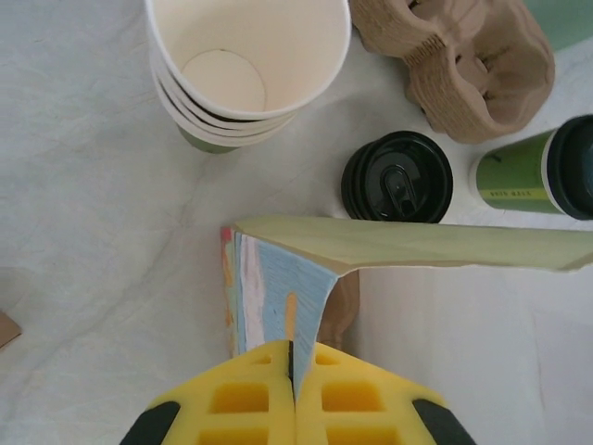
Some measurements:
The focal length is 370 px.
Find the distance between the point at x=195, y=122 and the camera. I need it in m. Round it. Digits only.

0.19

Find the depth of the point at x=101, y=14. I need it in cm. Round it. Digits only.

29

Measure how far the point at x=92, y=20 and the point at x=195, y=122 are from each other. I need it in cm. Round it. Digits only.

18

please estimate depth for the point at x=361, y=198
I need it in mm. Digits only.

300

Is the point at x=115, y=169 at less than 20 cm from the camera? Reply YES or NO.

NO

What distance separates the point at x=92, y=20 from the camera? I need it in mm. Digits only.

286

